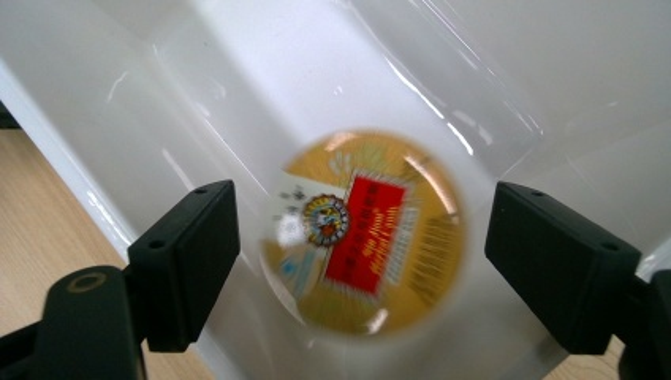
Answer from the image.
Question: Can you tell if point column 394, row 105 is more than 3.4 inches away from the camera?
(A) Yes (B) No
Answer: (A) Yes

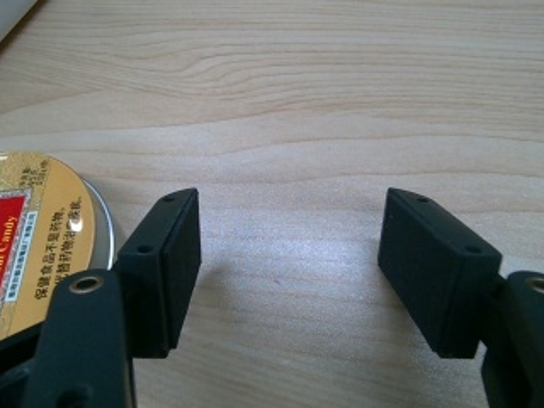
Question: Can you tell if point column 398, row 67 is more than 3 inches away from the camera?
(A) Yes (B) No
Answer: (A) Yes

